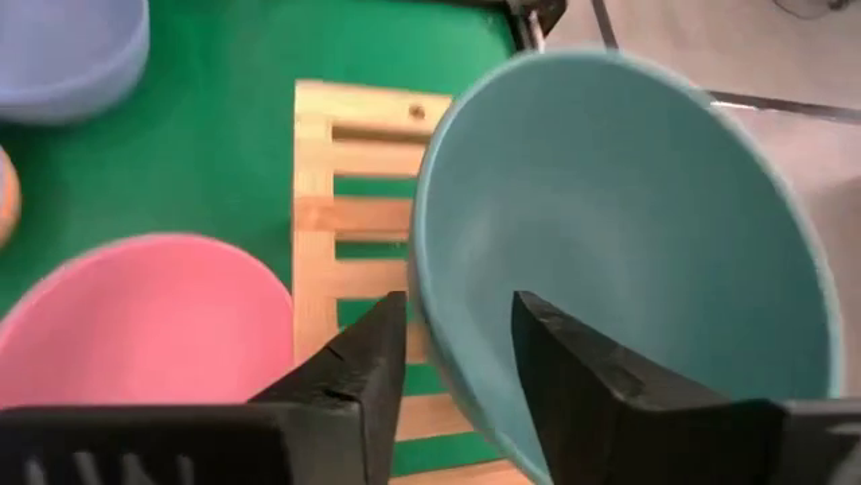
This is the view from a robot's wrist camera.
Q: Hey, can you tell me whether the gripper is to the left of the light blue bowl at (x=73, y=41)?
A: No
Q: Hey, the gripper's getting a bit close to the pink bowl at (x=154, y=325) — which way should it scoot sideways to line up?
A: Left
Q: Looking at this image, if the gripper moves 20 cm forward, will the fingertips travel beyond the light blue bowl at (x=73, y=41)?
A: No
